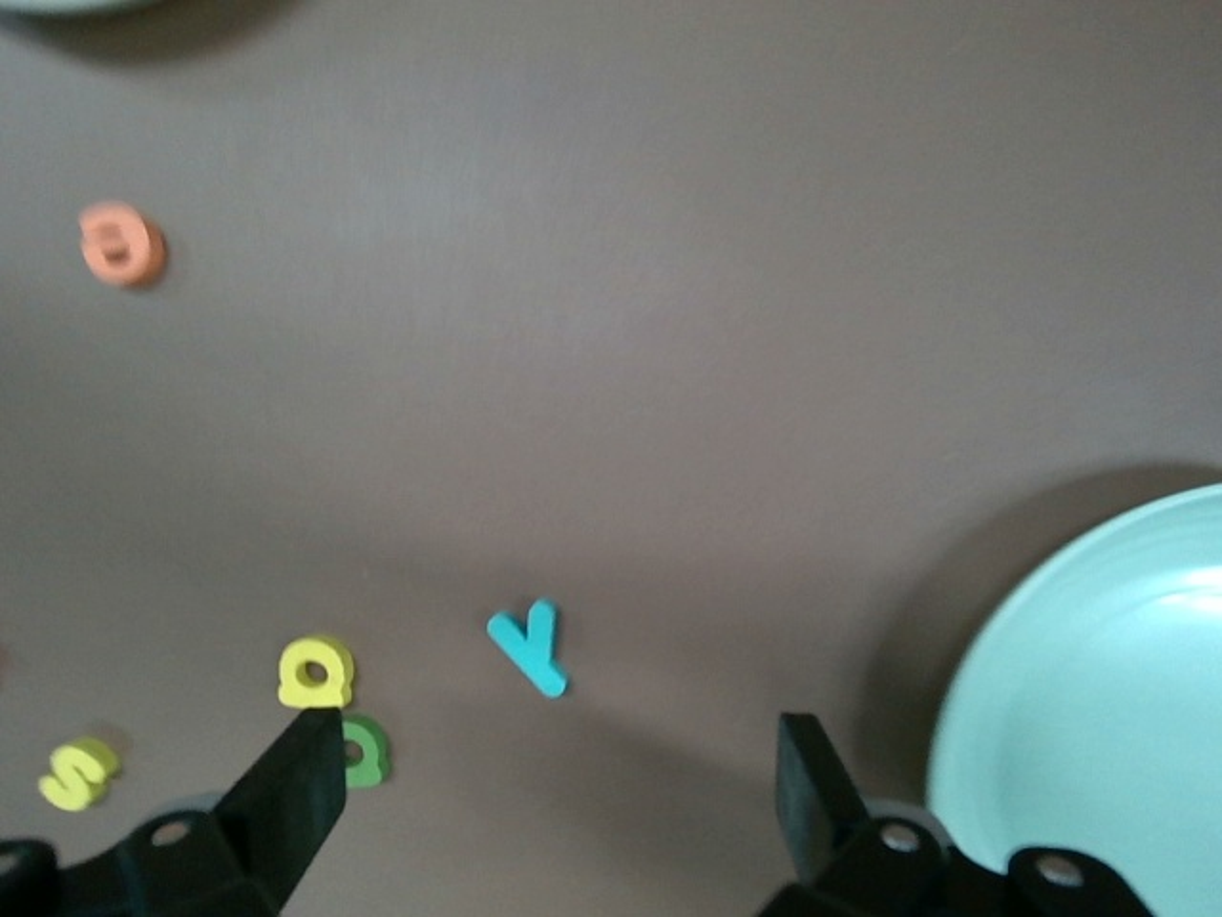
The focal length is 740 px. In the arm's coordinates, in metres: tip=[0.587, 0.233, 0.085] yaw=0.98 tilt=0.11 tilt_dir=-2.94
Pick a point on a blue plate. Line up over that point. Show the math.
Blue plate: pixel (1079, 725)
Where the gripper would land: (604, 621)
Offset right in the picture: about 0.157 m
Offset up in the picture: about -0.032 m
Picture right, in the arm's axes = (cos(yaw), sin(yaw)) = (cos(0.98), sin(0.98)) = (0.557, 0.830)
Picture up, in the arm's axes = (-sin(yaw), cos(yaw)) = (-0.830, 0.557)
Move = offset right * picture right + offset up * picture up = 0.157 * (0.557, 0.830) + (-0.032) * (-0.830, 0.557) = (0.114, 0.112) m
Goal = tip + move = (0.587, 0.233) + (0.114, 0.112) = (0.701, 0.345) m
Length of the move = sqrt(0.114^2 + 0.112^2) = 0.160 m
Already lined up (within 0.02 m)? 0.160 >= 0.02, so no
